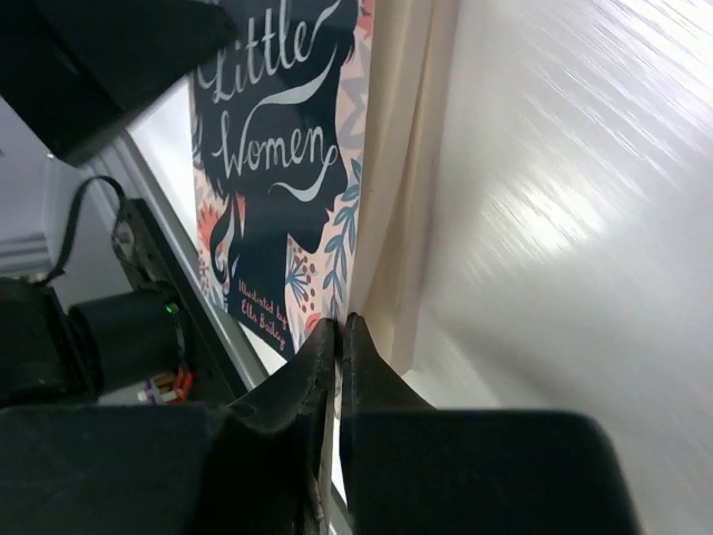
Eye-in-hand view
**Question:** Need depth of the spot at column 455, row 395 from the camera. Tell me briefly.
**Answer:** It's 16.1 cm away.

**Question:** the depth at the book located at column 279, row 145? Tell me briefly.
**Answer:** About 15.2 cm.

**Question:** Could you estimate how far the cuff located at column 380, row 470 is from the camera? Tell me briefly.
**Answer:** I can't tell, because I don't see any cuff.

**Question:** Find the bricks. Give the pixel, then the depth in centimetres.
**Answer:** I can't see the bricks here.

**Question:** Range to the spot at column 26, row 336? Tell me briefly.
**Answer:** Close to 23.6 cm.

